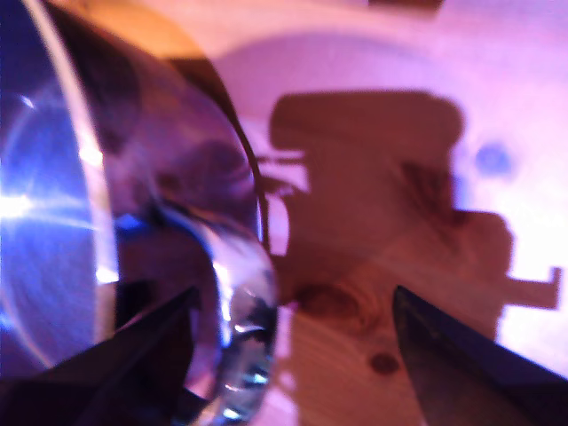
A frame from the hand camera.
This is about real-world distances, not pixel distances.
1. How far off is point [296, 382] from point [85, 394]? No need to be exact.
Approximately 16cm
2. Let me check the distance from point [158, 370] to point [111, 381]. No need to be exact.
Approximately 2cm
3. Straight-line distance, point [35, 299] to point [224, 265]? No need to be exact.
Approximately 22cm
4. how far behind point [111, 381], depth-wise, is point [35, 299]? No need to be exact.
Approximately 19cm
